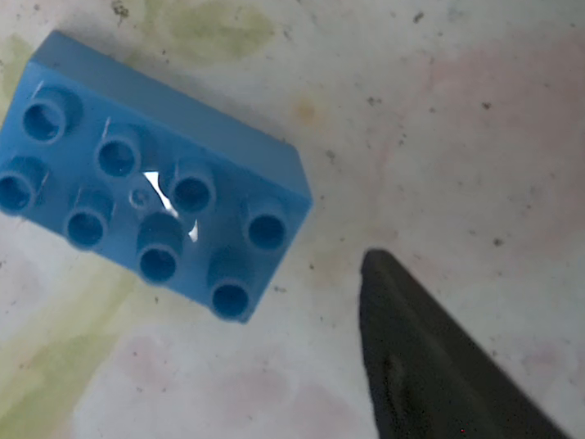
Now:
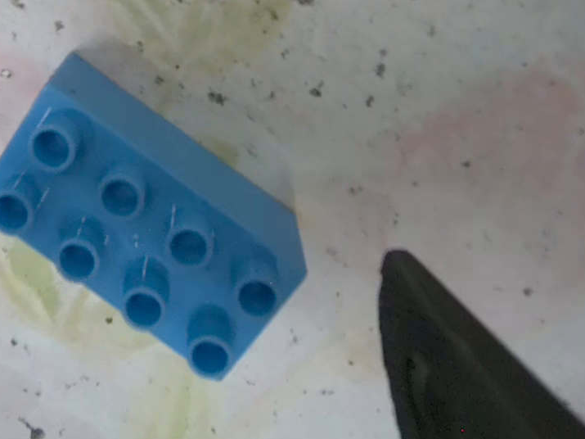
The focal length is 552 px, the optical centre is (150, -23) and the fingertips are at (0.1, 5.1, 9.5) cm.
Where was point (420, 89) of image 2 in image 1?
[470, 20]
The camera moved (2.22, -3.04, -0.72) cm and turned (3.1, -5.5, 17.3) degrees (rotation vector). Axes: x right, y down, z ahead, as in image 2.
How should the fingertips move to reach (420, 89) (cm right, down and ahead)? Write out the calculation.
Same point in image 1: (470, 20)
Lens distortion: small
With the camera's turn undone = (470, 20) rotated by (-3.1, 5.5, -17.3) degrees = (548, -59)
Parallax in y = -59 - 89 = -148 px
Pixels from centre = -59 - (-23) = -36 px
Depth = (focal length · move down - pixels from centre · move ahead) / parallax = (552 · (-3.04) - (-36) · (-0.72)) / (-148) = (-1678.08 - 25.92) / (-148) = -1704 / (-148) = 11.5 cm
Right of the camera ≈ 5.7 cm
Down from the camera ≈ 2.2 cm
Offset = (right, down, depth) - fingertips = (5.7, 2.2, 11.5) - (0.1, 5.1, 9.5) = (5.6, -2.9, 2.0) cm
If I closed now, would that point be between the fingertips? no
